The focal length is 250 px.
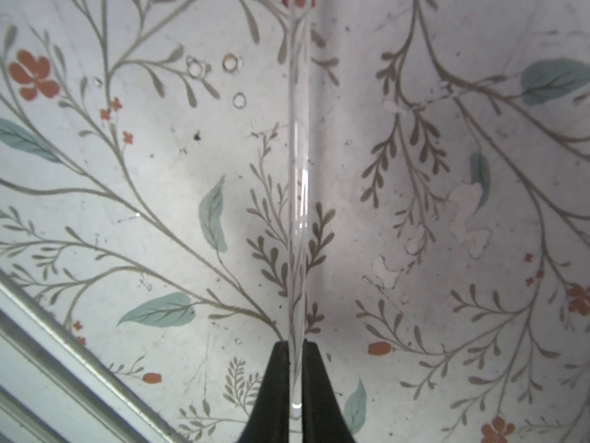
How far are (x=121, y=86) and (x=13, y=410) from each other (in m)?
0.15

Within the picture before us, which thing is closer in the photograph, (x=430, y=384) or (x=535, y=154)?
(x=535, y=154)

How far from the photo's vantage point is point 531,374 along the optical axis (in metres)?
0.12

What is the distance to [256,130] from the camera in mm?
92

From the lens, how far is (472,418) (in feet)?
0.40

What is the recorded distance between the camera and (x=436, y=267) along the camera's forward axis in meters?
0.10

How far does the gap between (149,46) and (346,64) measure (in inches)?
2.72

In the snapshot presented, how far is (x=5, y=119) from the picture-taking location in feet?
0.29

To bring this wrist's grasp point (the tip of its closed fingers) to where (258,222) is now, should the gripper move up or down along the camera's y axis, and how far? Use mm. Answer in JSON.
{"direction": "up", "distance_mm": 48}

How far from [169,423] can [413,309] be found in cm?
12.6

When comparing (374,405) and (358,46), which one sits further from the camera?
(374,405)

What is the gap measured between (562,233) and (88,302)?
0.20 m

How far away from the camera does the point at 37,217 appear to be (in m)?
0.10

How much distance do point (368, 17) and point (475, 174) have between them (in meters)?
0.07

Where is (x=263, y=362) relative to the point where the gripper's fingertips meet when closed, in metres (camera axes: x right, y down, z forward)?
(-0.014, 0.012, 0.019)

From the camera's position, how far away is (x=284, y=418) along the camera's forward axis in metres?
0.07

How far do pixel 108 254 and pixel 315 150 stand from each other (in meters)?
0.09

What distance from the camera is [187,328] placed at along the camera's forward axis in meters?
0.11

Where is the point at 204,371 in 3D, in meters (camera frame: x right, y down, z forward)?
(-0.042, 0.064, 0.115)

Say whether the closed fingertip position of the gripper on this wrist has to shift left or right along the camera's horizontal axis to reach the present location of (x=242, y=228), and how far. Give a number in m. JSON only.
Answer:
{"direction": "left", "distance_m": 0.021}

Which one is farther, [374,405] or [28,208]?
[374,405]

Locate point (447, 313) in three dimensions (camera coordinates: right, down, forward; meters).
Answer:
(0.067, 0.038, 0.110)

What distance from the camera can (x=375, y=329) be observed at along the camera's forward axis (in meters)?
0.11

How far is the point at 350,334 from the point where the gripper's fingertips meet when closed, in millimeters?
30

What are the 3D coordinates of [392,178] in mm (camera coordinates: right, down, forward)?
(38, -16, 96)
